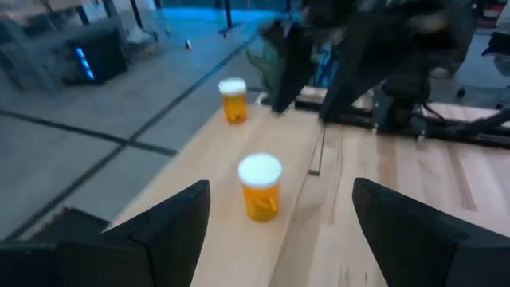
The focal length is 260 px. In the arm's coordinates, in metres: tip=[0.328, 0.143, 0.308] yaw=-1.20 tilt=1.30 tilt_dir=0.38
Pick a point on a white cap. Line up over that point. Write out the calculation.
White cap: at (259, 171)
Spot straight below the gripper: below the image
Gap right in the image ~ -0.013 m
Gap up in the image ~ 0.124 m
Image right, in the arm's axes = (cos(yaw), sin(yaw)) = (cos(-1.20), sin(-1.20)) = (0.362, -0.932)
Image up, in the arm's axes = (-sin(yaw), cos(yaw)) = (0.932, 0.362)
Move = gap right * image right + gap up * image up = -0.013 * (0.362, -0.932) + 0.124 * (0.932, 0.362) = (0.111, 0.057) m
New position = tip + move = (0.328, 0.143) + (0.111, 0.057) = (0.439, 0.200) m
Distance to move = sqrt(0.111**2 + 0.057**2) = 0.125 m
Lined up before moving (within 0.02 m)? 0.125 >= 0.02, so no
